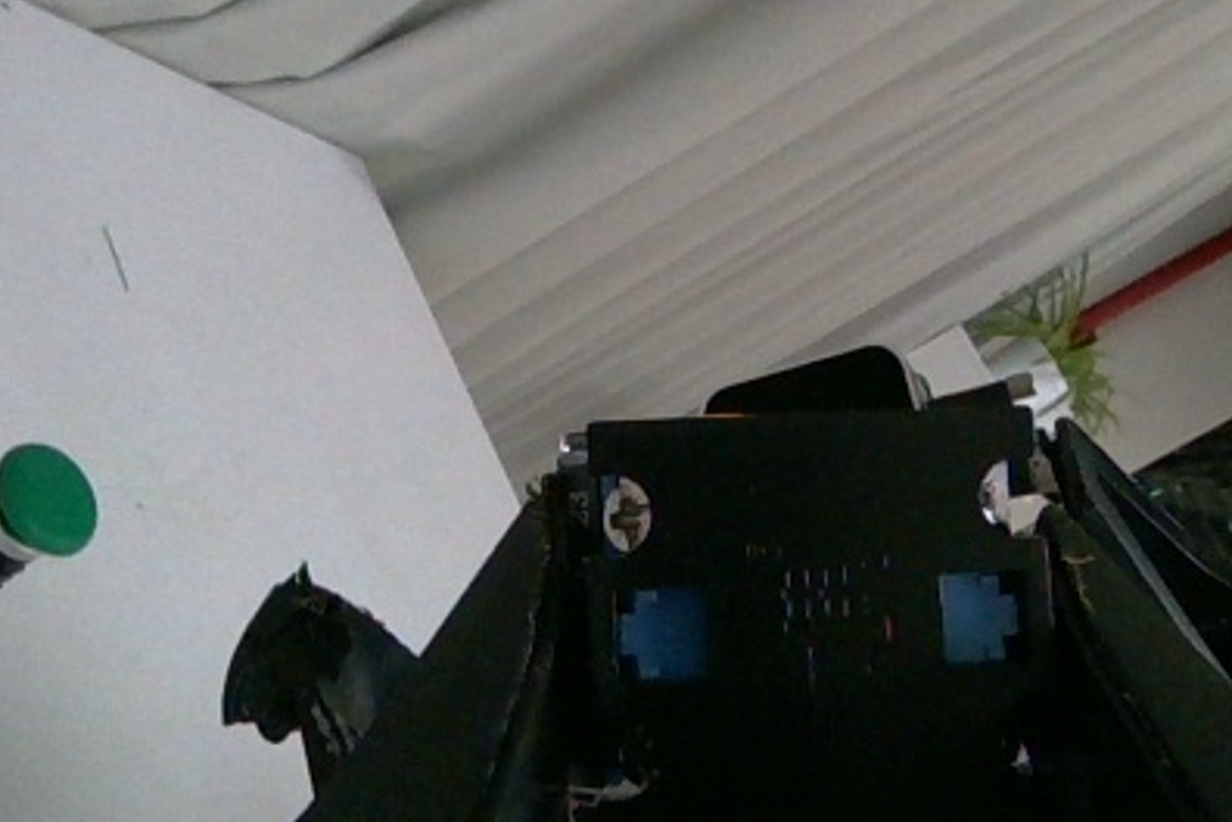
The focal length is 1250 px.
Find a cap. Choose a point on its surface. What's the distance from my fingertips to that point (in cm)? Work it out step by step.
Where the fingertips would meet: at (779, 501), depth ≈ 10.2 cm
Cap: at (42, 493), depth ≈ 38.3 cm
Ahead = object depth − fingertip depth = 38.3 − 10.2 = 28.1 cm
Right of the fingertips ≈ -20.4 cm
Down from the fingertips ≈ 5.8 cm
Total distance = √(ahead² + right² + down²) = √(28.1² + (-20.4)² + 5.8²) = 35.2 cm
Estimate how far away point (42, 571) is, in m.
0.465
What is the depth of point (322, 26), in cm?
76.3
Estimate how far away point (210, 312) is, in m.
0.674
